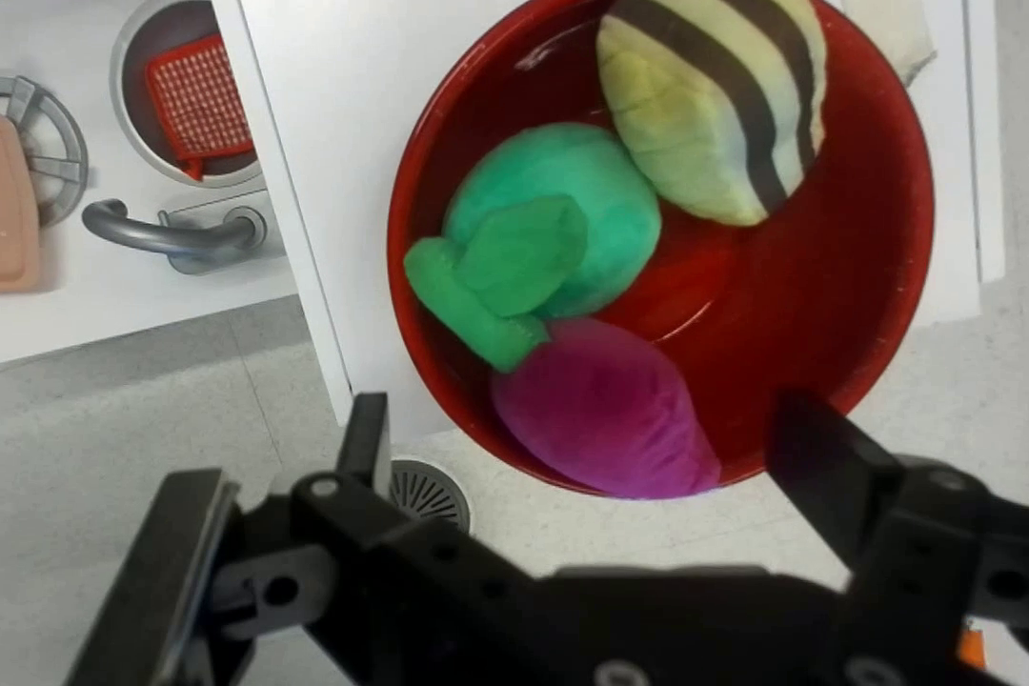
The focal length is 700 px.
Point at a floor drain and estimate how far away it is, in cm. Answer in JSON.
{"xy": [425, 494], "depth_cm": 120.3}
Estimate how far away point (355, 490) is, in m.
0.115
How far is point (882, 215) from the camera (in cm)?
19.7
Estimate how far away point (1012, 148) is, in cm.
106.9
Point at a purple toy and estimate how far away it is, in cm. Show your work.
Pixel: (595, 408)
Endpoints: (563, 473), (672, 363)
Span in pixels = sqrt((672 - 563)**2 + (473 - 363)**2) = 155 px
Physical span ~ 4.5 cm
Depth = focal length * physical span / span in pixels = 700 * 4.5 / 155 = 20.3 cm
